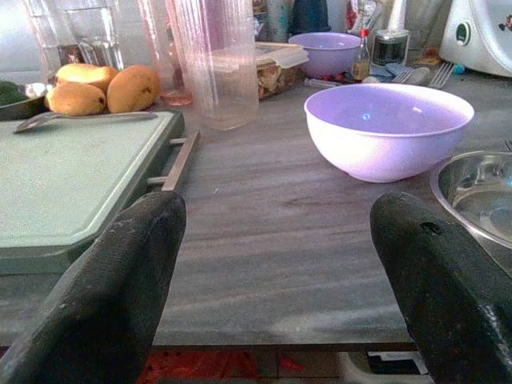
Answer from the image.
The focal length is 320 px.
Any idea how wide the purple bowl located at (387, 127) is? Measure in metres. 0.114 m
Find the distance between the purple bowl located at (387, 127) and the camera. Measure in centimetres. 32.0 cm
